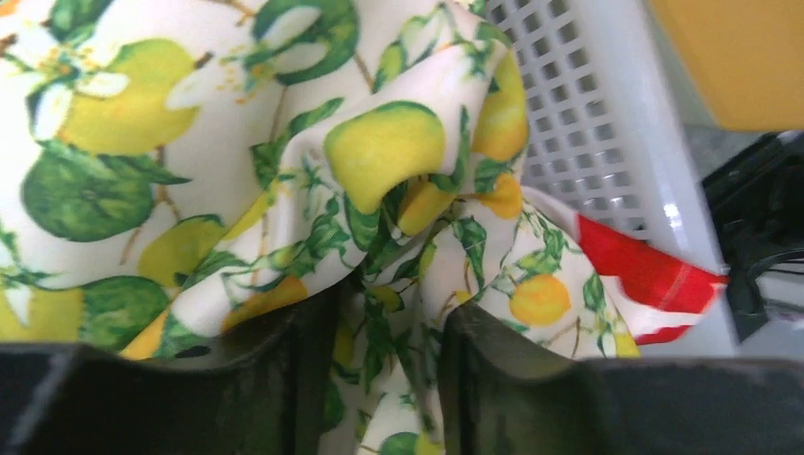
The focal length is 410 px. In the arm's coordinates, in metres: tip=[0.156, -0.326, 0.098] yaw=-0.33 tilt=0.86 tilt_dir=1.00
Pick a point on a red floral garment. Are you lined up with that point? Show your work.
Red floral garment: pixel (654, 276)
Going straight down, the gripper lands at: (384, 278)
Offset right in the image ≈ 0.101 m
Offset up in the image ≈ 0.001 m
Image right, in the arm's axes = (cos(yaw), sin(yaw)) = (cos(-0.33), sin(-0.33)) = (0.946, -0.324)
Image up, in the arm's axes = (-sin(yaw), cos(yaw)) = (0.324, 0.946)
Move = offset right × image right + offset up × image up = 0.101 × (0.946, -0.324) + 0.001 × (0.324, 0.946) = (0.096, -0.032) m
Target = tip + move = (0.156, -0.326) + (0.096, -0.032) = (0.252, -0.358) m
Distance to move = √(0.096² + (-0.032)²) = 0.101 m
Lined up (within 0.02 m)? 0.101 ≥ 0.02, so no
